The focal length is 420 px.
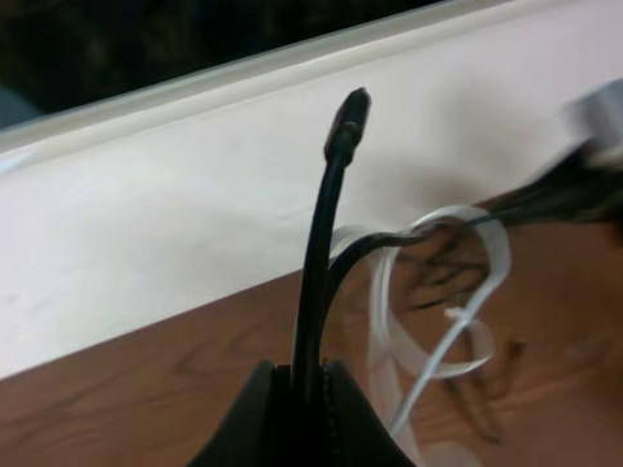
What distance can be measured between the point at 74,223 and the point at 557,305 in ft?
2.353

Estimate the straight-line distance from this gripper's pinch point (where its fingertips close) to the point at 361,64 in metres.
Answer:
0.503

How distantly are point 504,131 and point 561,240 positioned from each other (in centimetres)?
22.1

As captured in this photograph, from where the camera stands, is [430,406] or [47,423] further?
[47,423]

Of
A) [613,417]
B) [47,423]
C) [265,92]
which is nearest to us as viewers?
[265,92]

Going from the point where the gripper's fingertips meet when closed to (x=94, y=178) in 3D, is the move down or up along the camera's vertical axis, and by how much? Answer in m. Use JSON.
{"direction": "up", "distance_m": 0.100}

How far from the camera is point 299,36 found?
532 millimetres

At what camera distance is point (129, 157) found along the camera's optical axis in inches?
19.60

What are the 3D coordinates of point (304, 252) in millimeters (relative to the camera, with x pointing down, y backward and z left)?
(33, -738, 13)

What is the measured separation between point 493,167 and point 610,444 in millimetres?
451

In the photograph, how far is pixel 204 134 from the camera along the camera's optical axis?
20.20 inches

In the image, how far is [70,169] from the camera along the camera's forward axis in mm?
482

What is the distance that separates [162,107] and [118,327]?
0.404 m

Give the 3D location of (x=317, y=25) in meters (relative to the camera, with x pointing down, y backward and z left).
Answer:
(-0.267, -0.538, -0.007)

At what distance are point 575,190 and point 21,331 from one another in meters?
0.730

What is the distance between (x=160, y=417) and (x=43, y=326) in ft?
0.753

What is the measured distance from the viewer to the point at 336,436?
2.51 inches

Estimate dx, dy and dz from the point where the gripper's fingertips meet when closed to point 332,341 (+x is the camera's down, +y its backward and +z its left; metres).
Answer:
(0.138, -0.574, -0.037)

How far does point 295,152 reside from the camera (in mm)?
581

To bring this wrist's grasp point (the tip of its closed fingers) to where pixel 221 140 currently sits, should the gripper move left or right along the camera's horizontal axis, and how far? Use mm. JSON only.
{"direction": "left", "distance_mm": 110}

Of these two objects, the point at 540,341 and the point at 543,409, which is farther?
the point at 540,341

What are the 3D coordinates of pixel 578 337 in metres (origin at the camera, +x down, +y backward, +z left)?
(0.156, -0.632, -0.397)

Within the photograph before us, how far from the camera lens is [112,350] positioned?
2.292 feet

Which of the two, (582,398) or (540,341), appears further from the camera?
(540,341)

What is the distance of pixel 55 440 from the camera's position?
611 millimetres

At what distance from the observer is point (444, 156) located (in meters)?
0.699

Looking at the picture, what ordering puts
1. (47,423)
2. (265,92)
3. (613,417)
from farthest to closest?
(47,423), (613,417), (265,92)
